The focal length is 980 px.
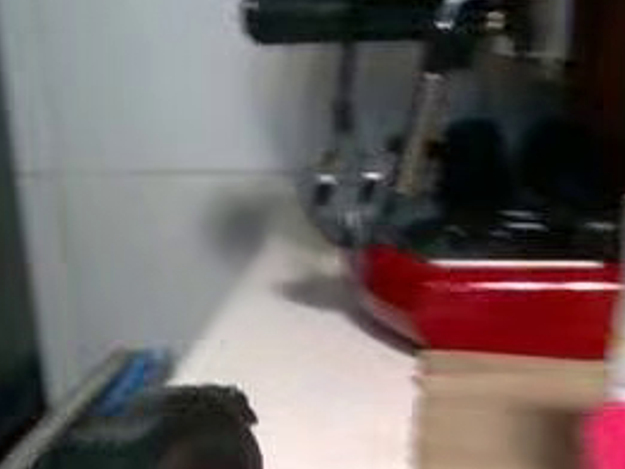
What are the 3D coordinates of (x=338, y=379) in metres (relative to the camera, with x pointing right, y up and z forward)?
(0.011, -0.060, 0.395)

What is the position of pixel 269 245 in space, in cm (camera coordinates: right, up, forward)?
(-2.4, -0.8, 59.6)

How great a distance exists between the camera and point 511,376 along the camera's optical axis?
0.39m

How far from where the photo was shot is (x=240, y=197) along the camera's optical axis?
652 mm

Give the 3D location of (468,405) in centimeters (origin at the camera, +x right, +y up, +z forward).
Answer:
(6.0, -6.6, 36.5)

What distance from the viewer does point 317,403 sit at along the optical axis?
14.78 inches

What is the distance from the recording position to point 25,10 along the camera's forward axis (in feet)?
2.08

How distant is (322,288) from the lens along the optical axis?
1.662ft

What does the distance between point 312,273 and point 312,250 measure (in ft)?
0.17

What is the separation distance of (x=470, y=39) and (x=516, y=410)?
6.69 inches

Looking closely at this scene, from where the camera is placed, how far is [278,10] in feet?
1.65

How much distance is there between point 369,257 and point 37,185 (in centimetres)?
28.5

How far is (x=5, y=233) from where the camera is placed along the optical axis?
631 millimetres

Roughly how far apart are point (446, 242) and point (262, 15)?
0.15m

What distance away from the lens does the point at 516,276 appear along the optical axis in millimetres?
422

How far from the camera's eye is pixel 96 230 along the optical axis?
0.67 meters
